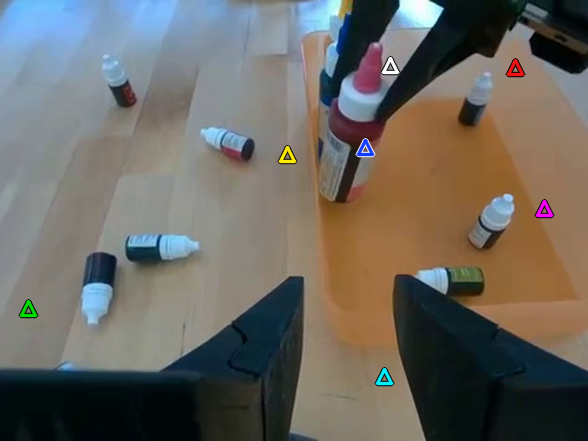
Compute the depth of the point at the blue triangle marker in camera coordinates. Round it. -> 25 centimetres.
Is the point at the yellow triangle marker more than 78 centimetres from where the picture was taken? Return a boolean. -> False
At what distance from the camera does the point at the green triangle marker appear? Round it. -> 26 centimetres.
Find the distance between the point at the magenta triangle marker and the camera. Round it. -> 30 centimetres.
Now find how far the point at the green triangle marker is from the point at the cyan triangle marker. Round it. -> 23 centimetres.
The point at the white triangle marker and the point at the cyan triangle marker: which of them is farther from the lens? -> The point at the white triangle marker.
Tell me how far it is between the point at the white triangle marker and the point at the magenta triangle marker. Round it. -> 18 centimetres.
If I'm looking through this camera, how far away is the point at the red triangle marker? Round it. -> 35 centimetres.
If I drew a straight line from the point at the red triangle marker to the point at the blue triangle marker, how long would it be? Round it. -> 20 centimetres.
